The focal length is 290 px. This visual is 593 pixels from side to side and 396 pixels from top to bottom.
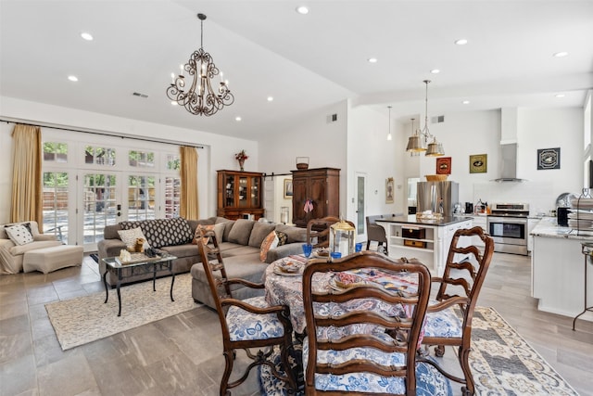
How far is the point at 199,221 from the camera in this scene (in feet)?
19.0

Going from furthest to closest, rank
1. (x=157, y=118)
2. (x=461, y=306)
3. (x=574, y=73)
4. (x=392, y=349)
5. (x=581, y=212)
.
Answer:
1. (x=157, y=118)
2. (x=574, y=73)
3. (x=581, y=212)
4. (x=461, y=306)
5. (x=392, y=349)

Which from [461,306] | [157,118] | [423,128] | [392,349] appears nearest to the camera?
[392,349]

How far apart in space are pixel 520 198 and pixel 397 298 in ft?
24.0

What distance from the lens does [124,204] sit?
6.91 m

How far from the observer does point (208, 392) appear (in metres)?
1.95

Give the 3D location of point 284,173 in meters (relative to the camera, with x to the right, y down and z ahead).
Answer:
(-0.34, -0.70, 8.39)

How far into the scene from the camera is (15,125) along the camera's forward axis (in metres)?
5.45

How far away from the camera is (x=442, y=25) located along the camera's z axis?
3631 millimetres

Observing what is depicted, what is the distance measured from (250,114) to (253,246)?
390cm

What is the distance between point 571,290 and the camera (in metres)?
3.13

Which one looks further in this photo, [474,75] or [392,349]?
[474,75]

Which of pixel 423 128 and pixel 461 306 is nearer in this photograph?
pixel 461 306

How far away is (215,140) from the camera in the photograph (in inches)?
324

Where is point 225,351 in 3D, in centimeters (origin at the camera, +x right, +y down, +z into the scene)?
(-45, 97, 183)

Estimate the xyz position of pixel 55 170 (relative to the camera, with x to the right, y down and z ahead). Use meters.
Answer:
(-4.97, -0.57, 5.97)

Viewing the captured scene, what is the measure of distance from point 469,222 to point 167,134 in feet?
23.2

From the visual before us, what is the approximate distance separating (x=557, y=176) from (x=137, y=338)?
826 cm

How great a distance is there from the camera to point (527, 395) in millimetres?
1887

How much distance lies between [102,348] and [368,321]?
97.5 inches

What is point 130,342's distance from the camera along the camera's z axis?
8.54 feet

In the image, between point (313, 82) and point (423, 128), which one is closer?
point (313, 82)

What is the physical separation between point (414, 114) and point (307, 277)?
7.98 m
